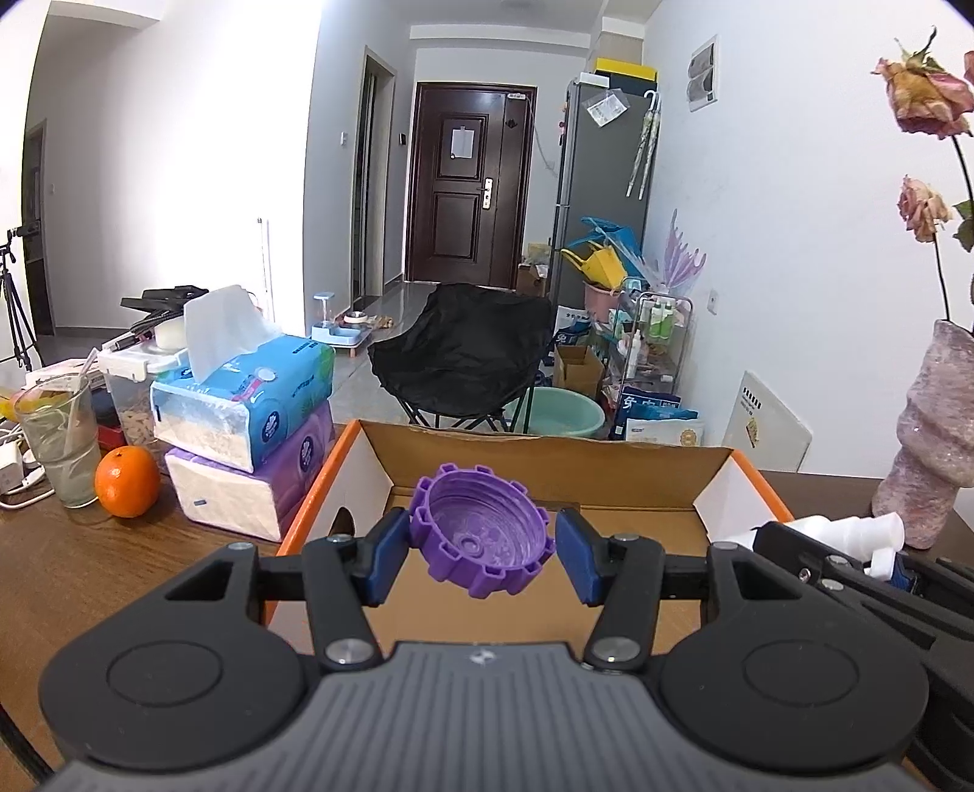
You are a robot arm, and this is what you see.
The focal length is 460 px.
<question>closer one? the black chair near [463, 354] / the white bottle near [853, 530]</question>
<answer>The white bottle is closer to the camera.</answer>
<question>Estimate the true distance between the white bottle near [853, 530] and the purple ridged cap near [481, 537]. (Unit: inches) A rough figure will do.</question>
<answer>Roughly 6 in in a straight line.</answer>
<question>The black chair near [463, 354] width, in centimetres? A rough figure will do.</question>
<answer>54 cm, roughly.</answer>
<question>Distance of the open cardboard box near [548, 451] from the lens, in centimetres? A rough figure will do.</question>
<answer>It's 36 cm away.</answer>
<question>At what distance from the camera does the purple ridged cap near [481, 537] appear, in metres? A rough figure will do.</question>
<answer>Looks like 0.16 m.</answer>
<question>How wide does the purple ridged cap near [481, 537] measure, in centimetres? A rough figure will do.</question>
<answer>That'd be about 5 cm.</answer>
